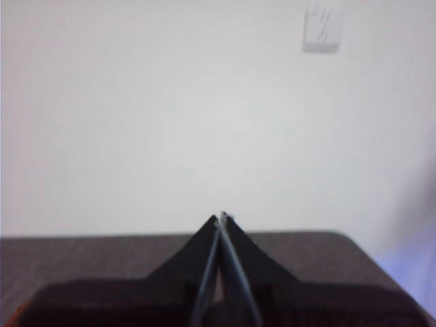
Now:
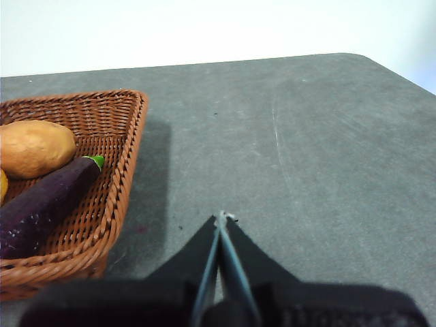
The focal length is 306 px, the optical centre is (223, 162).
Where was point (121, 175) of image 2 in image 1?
out of view
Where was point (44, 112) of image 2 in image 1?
hidden
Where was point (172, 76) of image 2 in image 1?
hidden
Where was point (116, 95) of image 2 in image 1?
hidden
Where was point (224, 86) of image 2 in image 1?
hidden
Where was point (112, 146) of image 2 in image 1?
out of view
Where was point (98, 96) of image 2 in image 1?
hidden
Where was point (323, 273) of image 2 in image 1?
out of view
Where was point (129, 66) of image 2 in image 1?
[150, 230]
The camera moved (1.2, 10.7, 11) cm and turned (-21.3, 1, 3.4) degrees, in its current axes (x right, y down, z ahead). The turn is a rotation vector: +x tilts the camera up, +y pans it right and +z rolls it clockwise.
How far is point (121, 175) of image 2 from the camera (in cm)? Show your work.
Match in image 1: out of view, so can't triangulate
Depth ≈ 26.1 cm
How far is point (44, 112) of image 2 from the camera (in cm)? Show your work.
Match in image 1: hidden, so can't triangulate
Depth ≈ 39.8 cm
